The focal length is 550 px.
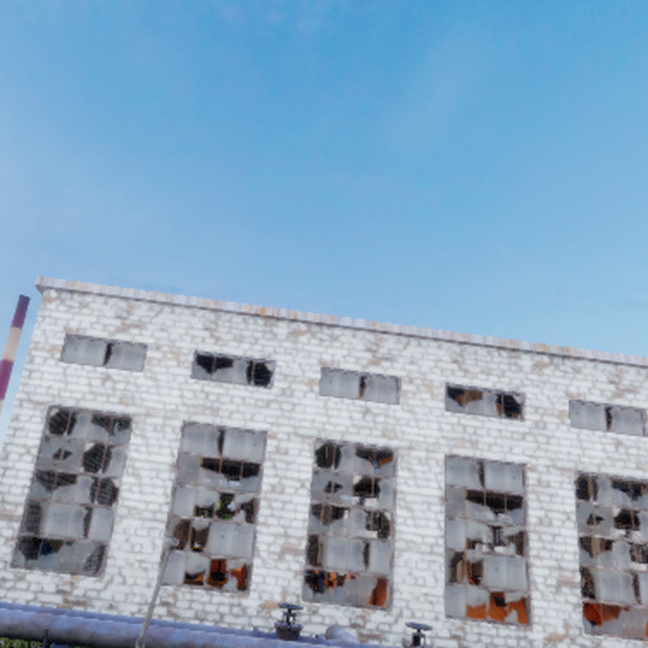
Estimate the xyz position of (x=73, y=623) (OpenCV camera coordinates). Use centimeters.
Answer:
(-571, 687, 1161)

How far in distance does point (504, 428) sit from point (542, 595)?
541 cm

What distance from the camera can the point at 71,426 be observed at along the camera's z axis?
22.7 metres

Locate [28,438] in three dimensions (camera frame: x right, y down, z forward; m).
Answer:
(-9.68, 3.84, 16.85)

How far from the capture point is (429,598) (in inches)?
685

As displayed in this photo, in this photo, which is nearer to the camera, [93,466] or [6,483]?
[6,483]

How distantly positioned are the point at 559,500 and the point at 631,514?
2322 centimetres

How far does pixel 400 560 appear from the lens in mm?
17647

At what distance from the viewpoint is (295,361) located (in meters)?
19.5

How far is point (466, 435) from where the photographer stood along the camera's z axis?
1960cm

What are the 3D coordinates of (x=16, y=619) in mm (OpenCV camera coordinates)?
(-6944, 6731, 11374)

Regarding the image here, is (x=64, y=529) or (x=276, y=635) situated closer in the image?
(x=276, y=635)

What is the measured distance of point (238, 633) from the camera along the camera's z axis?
13.1 meters

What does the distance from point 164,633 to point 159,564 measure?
461cm

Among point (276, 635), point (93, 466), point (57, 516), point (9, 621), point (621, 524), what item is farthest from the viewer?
point (621, 524)

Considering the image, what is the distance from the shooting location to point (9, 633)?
1125 centimetres

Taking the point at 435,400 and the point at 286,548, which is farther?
the point at 435,400

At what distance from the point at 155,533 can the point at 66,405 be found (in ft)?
17.0

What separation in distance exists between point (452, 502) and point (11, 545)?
27634 mm

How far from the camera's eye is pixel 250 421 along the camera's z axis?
1840 cm

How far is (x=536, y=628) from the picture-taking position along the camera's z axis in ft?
58.0

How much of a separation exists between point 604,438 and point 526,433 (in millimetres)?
2813

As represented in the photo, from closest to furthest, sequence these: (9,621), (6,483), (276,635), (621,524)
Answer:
(9,621), (276,635), (6,483), (621,524)
